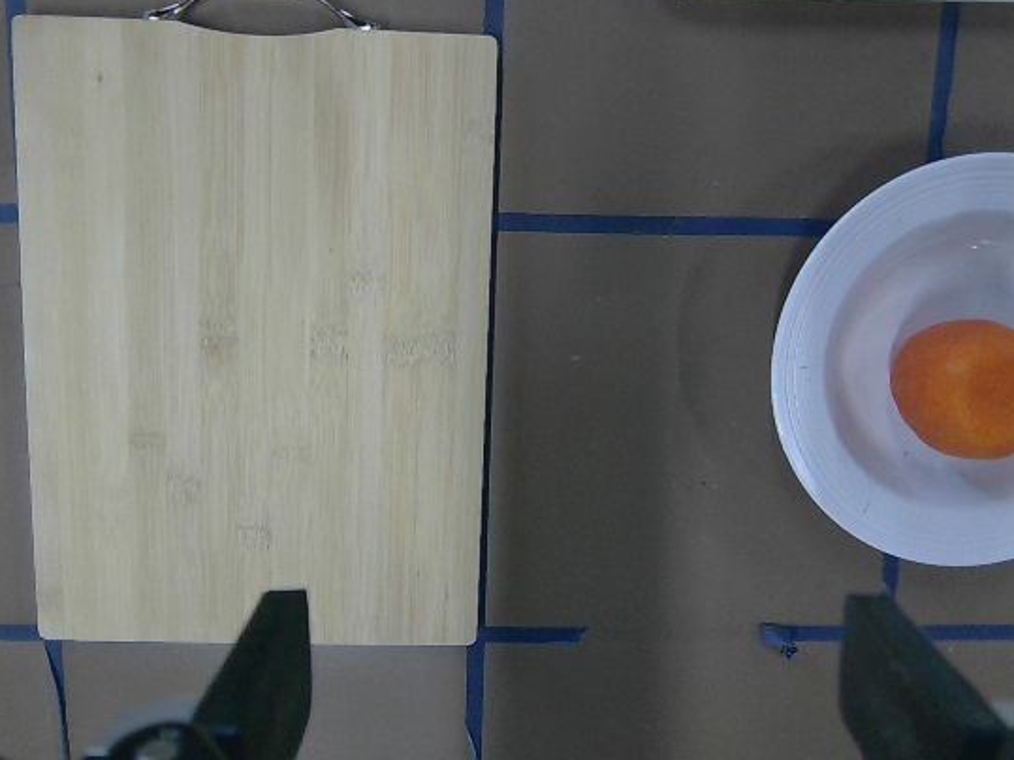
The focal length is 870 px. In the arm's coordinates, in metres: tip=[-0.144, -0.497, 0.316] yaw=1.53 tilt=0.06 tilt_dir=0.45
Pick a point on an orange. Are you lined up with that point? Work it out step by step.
Orange: pixel (973, 382)
Spot straight below the gripper: (505, 322)
Error right in the image ≈ 0.232 m
Error up in the image ≈ -0.025 m
Image right, in the arm's axes = (cos(yaw), sin(yaw)) = (cos(1.53), sin(1.53)) = (0.041, 0.999)
Image up, in the arm's axes = (-sin(yaw), cos(yaw)) = (-0.999, 0.041)
Move = error right × image right + error up × image up = 0.232 × (0.041, 0.999) + (-0.025) × (-0.999, 0.041) = (0.034, 0.231) m
Goal = tip + move = (-0.144, -0.497) + (0.034, 0.231) = (-0.110, -0.266) m
Length of the move = √(0.034² + 0.231²) = 0.233 m
Lined up (within 0.02 m)? 0.233 ≥ 0.02, so no
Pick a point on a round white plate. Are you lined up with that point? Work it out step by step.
Round white plate: pixel (973, 234)
Spot straight below the gripper: (505, 322)
Error right in the image ≈ 0.248 m
Error up in the image ≈ 0.047 m
Image right, in the arm's axes = (cos(yaw), sin(yaw)) = (cos(1.53), sin(1.53)) = (0.041, 0.999)
Image up, in the arm's axes = (-sin(yaw), cos(yaw)) = (-0.999, 0.041)
Move = error right × image right + error up × image up = 0.248 × (0.041, 0.999) + 0.047 × (-0.999, 0.041) = (-0.037, 0.250) m
Goal = tip + move = (-0.144, -0.497) + (-0.037, 0.250) = (-0.181, -0.247) m
Length of the move = √((-0.037)² + 0.250²) = 0.253 m
Lined up (within 0.02 m)? 0.253 ≥ 0.02, so no
